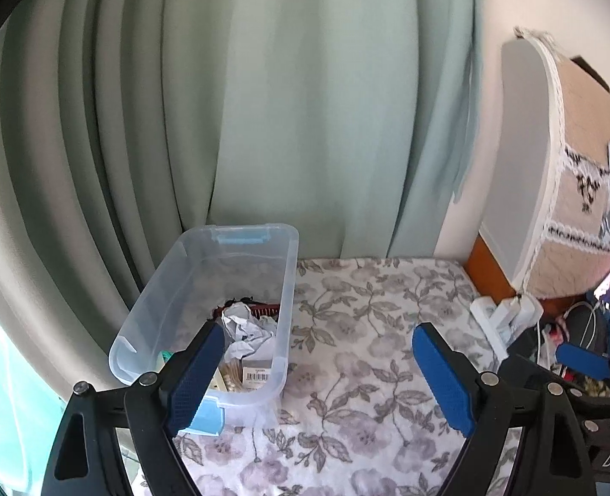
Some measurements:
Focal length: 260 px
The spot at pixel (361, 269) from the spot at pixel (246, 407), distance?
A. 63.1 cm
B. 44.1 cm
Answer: B. 44.1 cm
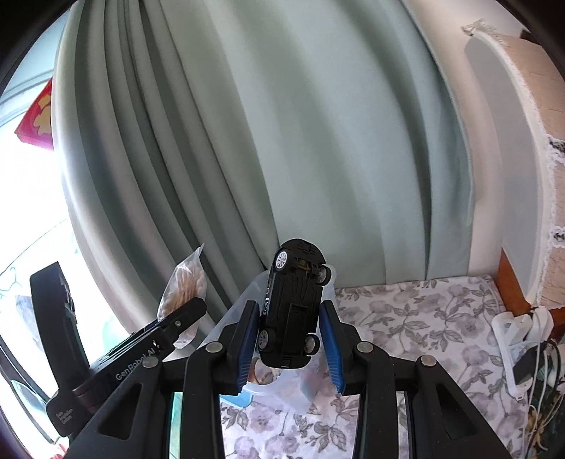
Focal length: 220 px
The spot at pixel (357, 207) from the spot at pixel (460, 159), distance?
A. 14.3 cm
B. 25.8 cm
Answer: B. 25.8 cm
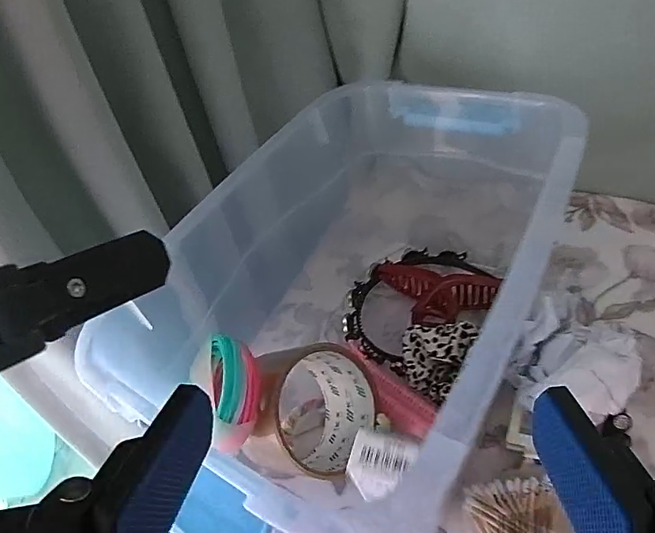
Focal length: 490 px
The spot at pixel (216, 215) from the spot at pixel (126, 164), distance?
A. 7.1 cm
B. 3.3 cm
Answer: A. 7.1 cm
